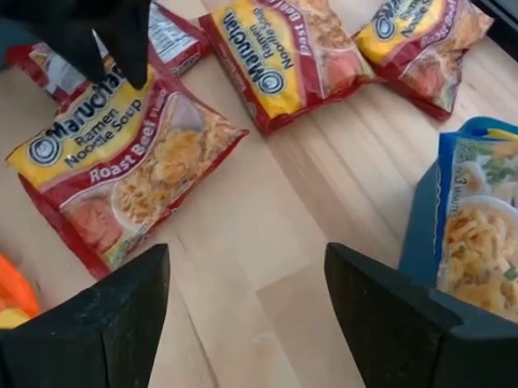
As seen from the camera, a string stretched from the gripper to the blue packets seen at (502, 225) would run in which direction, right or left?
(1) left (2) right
2
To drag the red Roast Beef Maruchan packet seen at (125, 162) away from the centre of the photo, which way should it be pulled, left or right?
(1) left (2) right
1
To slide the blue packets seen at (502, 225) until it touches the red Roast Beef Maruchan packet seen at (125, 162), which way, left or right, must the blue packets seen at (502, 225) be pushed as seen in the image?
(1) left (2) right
1
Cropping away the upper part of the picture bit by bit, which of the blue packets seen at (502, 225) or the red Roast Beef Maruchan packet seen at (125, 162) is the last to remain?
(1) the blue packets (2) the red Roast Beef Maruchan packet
1
